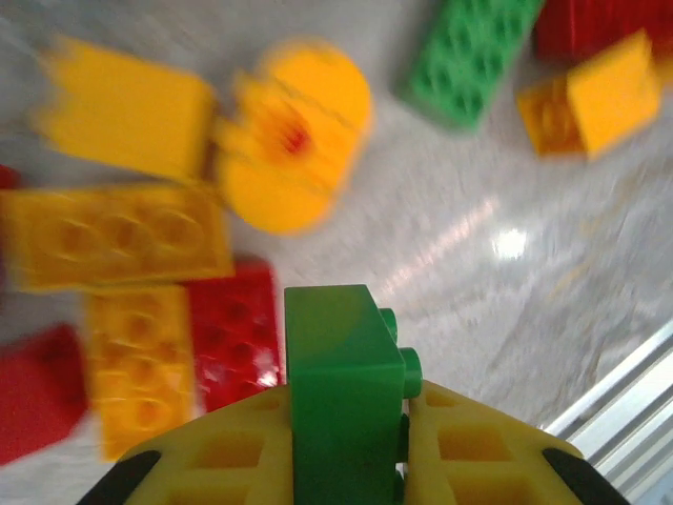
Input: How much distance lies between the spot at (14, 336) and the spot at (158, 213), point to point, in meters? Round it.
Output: approximately 0.08 m
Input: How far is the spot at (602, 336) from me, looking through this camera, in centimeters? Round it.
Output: approximately 22 cm
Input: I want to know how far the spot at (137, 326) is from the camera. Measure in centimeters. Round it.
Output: approximately 14 cm
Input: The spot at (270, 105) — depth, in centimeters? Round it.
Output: approximately 13 cm
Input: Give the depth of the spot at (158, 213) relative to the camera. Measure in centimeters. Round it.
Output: approximately 14 cm
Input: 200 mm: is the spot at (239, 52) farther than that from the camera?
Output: nope
